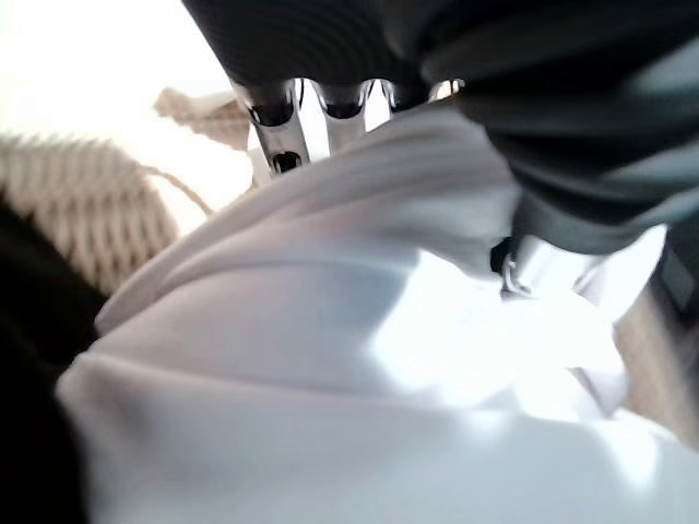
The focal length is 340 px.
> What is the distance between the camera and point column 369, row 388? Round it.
7 cm
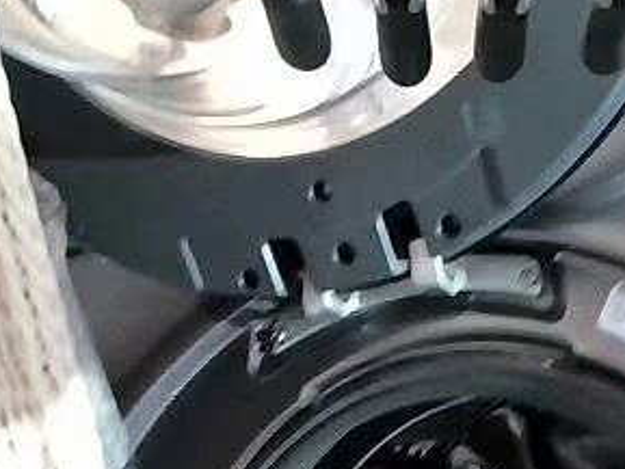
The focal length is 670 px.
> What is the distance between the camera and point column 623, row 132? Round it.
31 cm
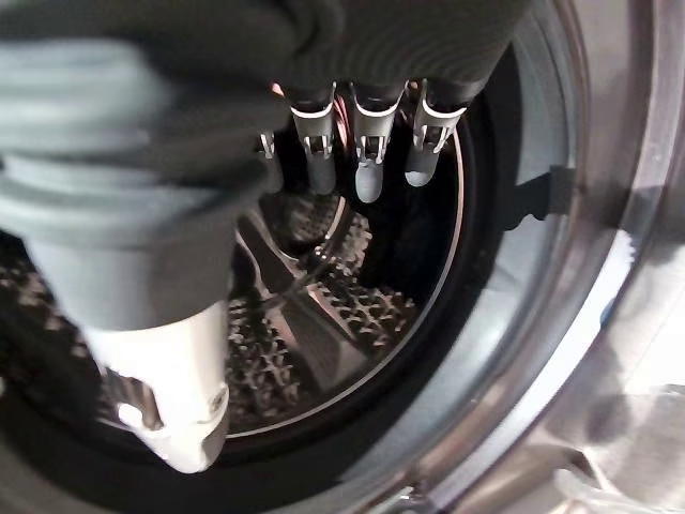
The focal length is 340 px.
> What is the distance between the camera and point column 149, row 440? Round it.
9 cm
